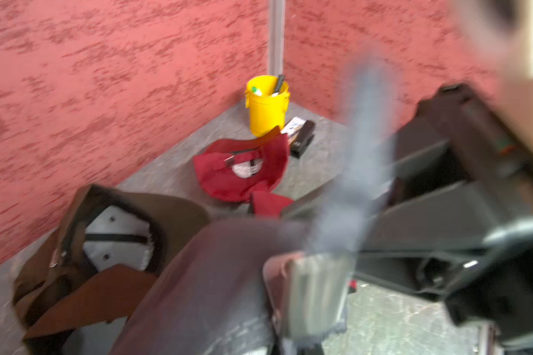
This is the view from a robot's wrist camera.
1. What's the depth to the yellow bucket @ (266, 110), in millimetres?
Approx. 593 mm
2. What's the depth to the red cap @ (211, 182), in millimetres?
Approx. 486 mm
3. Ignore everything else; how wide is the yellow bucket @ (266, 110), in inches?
Approx. 4 in
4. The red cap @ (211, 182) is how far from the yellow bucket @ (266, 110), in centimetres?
Approx. 22 cm
